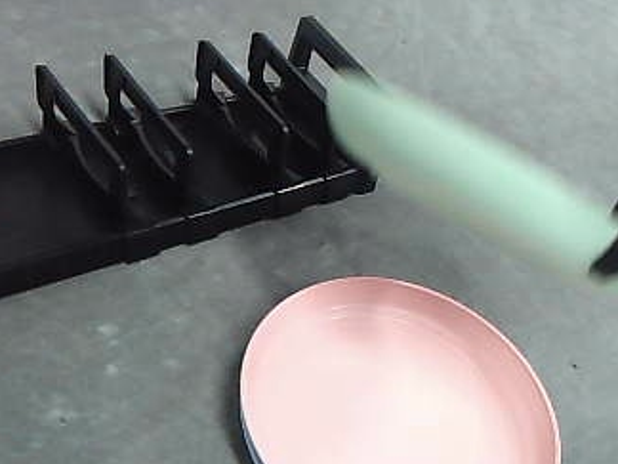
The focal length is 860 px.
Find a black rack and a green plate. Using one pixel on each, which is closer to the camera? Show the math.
Black rack: pixel (18, 216), depth ≈ 55.6 cm
Green plate: pixel (473, 178), depth ≈ 45.4 cm
Depths: 45.4 < 55.6
Answer: green plate
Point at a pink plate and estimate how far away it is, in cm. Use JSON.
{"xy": [397, 417], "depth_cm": 54.3}
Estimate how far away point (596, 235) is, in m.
0.434
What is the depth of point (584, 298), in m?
0.684
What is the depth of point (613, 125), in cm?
86.7
